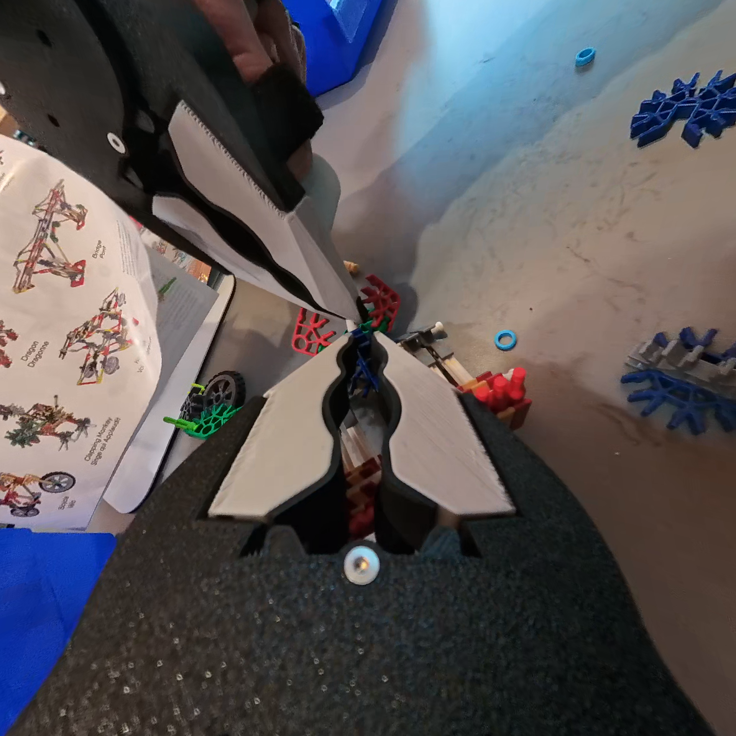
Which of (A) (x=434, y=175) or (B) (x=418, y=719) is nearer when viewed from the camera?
(B) (x=418, y=719)

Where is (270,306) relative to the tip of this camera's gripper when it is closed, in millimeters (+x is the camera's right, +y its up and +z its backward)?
(-79, 34, -98)

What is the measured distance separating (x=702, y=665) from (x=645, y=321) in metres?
0.112

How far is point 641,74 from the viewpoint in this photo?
16.1 centimetres

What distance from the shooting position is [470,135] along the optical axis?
205 mm

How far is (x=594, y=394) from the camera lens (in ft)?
0.408

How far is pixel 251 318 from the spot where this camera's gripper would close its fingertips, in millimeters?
144

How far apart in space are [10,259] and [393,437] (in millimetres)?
189

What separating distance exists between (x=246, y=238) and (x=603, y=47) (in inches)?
9.09

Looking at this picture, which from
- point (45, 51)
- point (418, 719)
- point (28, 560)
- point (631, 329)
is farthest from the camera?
point (28, 560)

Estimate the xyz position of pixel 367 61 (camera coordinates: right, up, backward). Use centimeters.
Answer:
(-0.1, 30.3, -30.6)

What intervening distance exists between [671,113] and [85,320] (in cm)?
28.7

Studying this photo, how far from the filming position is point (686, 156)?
0.137m

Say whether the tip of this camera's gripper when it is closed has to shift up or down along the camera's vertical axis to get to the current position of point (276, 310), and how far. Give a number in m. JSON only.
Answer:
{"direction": "up", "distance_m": 0.030}

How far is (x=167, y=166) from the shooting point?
0.417ft

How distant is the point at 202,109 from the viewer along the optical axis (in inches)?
3.54

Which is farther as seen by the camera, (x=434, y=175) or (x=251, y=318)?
(x=251, y=318)

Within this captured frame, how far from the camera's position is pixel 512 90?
7.90 inches

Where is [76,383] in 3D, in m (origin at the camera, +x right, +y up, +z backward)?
(-0.136, -0.007, -0.145)

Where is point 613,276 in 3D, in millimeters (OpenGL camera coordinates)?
(108, 40, -136)

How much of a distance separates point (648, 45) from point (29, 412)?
0.356m

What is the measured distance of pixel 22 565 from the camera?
17.4 cm

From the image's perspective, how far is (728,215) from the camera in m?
0.123

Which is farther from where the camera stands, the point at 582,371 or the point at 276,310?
the point at 276,310

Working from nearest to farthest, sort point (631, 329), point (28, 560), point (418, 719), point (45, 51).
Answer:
point (418, 719) → point (45, 51) → point (631, 329) → point (28, 560)

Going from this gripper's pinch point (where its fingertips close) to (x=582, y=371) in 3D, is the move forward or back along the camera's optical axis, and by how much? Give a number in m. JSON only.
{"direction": "back", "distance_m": 0.022}

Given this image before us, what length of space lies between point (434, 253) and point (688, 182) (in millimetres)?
112
